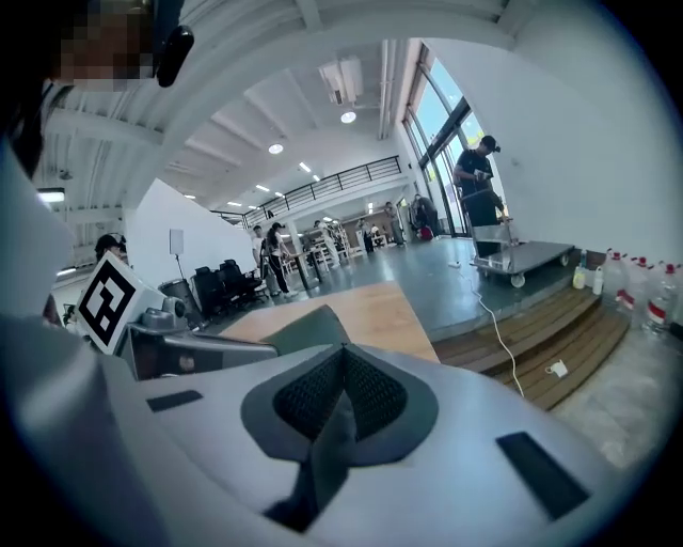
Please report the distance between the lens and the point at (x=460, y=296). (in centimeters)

131.1 cm

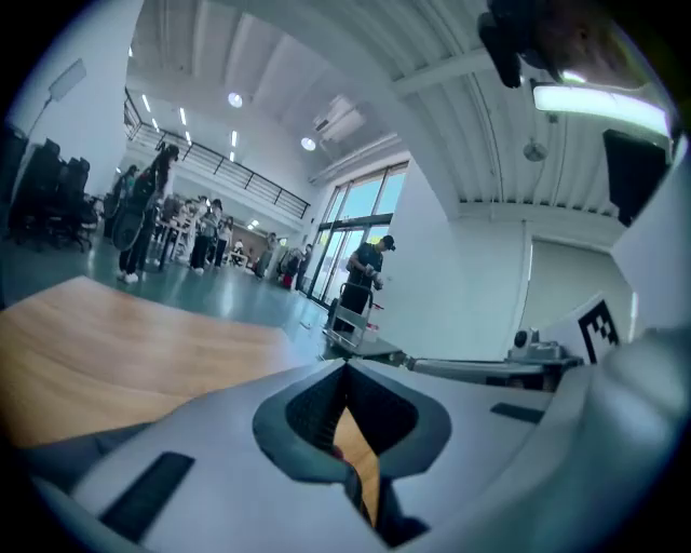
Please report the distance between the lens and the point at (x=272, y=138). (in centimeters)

451.9 cm

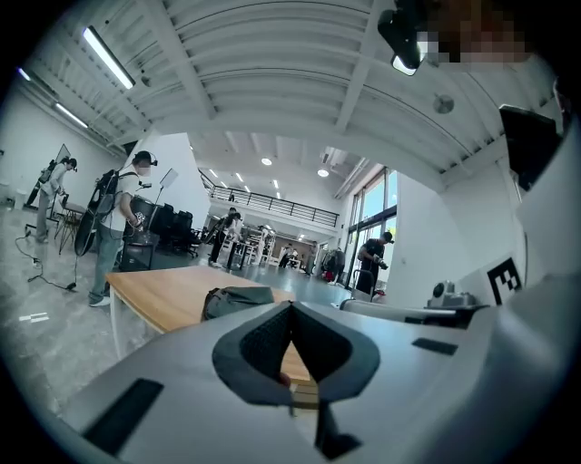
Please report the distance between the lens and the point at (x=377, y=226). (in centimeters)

412.7 cm

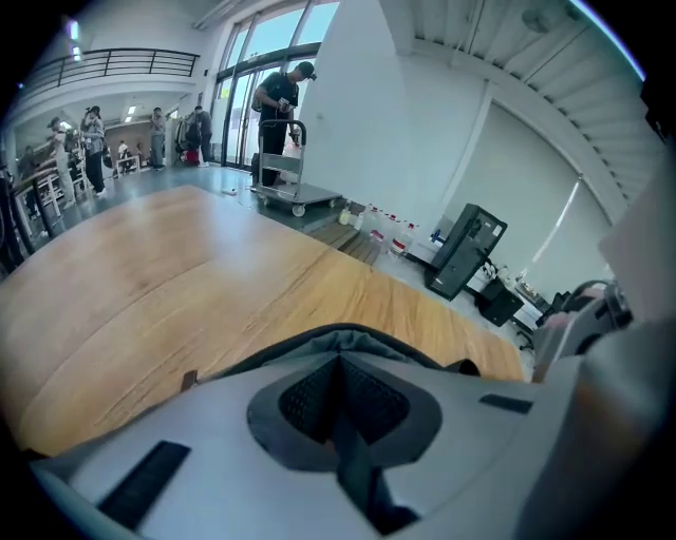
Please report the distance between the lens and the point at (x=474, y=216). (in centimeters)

120.0 cm

